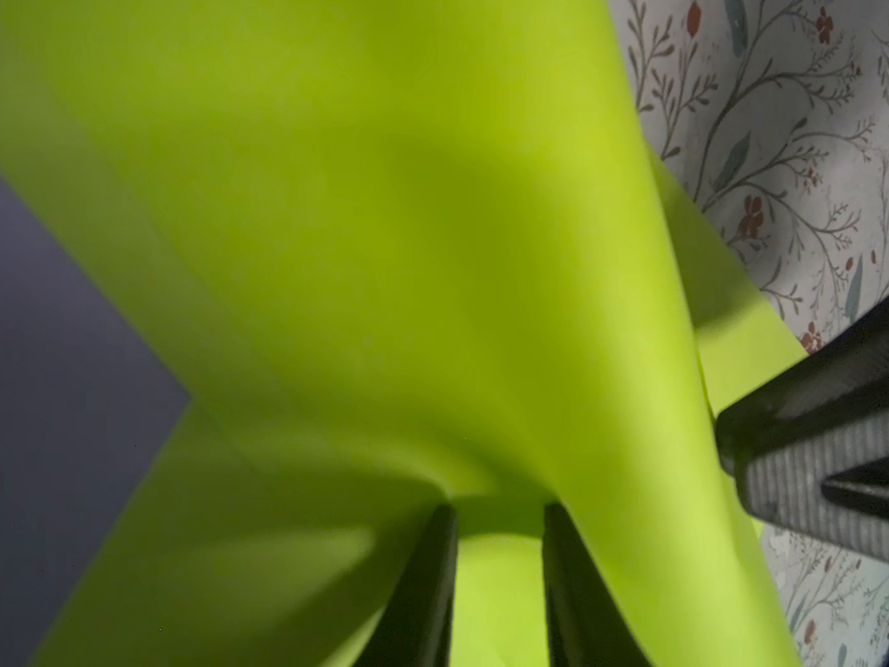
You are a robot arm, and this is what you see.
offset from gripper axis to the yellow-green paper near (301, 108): 3.1 cm to the left / 8.0 cm up.
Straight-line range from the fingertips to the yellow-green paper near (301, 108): 8.7 cm.
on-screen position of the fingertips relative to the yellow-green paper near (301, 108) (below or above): Below.
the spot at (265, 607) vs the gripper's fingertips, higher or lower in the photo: Lower.
